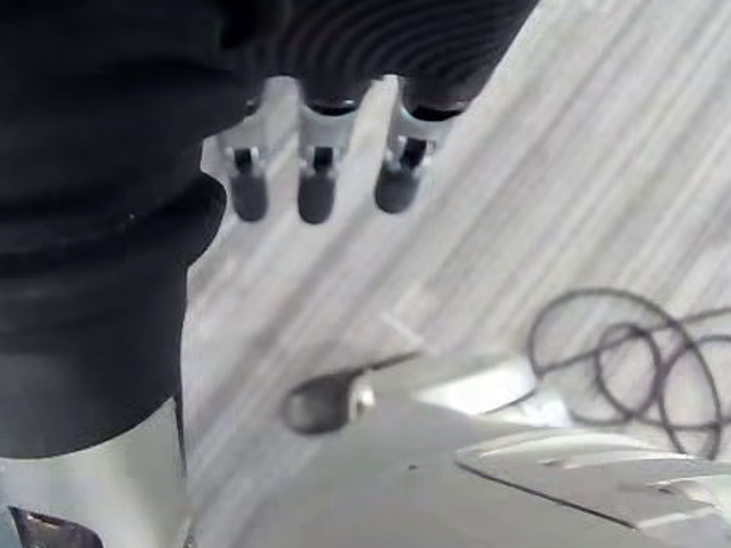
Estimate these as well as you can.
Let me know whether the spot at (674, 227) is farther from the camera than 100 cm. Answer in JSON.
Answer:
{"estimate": false}
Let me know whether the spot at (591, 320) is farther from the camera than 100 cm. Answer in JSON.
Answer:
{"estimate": false}
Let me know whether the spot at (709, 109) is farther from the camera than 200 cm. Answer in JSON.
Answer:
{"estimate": false}
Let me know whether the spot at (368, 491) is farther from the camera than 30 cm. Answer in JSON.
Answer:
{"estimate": false}
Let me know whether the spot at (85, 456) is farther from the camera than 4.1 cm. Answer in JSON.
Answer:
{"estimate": true}
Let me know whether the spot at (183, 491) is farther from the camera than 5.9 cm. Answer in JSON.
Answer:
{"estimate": true}
